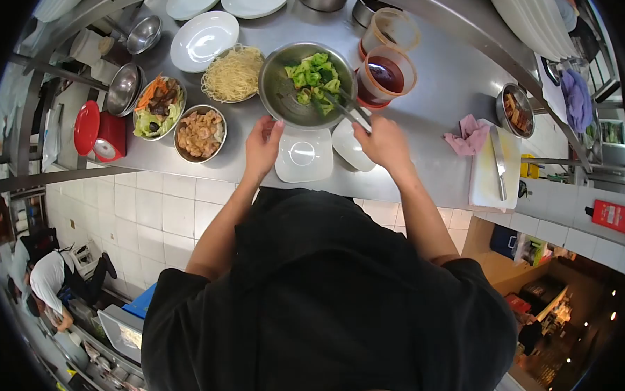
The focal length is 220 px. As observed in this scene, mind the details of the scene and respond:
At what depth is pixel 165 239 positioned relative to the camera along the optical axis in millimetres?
1403

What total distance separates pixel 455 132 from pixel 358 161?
0.442m

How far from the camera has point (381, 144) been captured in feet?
1.184

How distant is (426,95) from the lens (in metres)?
0.602

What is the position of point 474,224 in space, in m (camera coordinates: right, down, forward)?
(1.670, 0.328, 1.739)

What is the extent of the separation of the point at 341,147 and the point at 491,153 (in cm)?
66.6

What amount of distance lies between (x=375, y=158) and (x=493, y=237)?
7.998 ft

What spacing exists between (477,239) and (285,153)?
2.356 meters

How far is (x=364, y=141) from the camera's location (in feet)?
1.290

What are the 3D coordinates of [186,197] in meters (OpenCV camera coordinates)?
(-0.924, 0.022, 1.387)

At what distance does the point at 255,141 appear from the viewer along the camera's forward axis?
0.432m

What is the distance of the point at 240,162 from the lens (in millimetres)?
562

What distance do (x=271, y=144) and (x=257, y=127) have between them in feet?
0.196

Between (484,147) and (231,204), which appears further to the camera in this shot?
(484,147)

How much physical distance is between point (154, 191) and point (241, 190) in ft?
4.703

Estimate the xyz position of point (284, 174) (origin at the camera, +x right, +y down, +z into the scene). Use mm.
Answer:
(-72, -54, 549)

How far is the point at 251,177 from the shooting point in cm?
42.9

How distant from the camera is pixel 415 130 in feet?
2.042

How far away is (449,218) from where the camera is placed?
164.6cm
